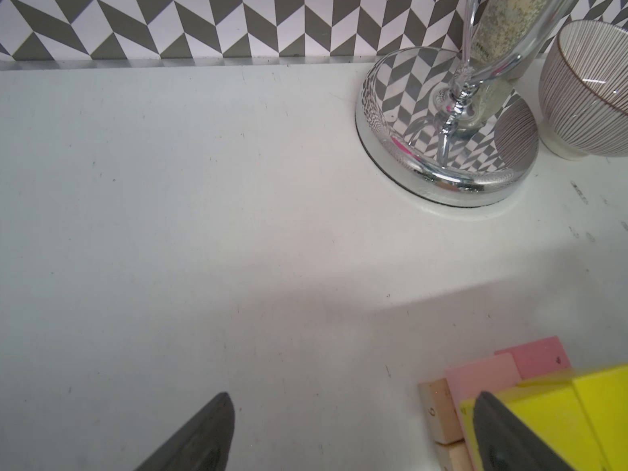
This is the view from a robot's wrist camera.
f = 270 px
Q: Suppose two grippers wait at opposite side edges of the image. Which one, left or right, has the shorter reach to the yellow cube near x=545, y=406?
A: right
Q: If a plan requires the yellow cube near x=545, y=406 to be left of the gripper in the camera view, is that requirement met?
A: no
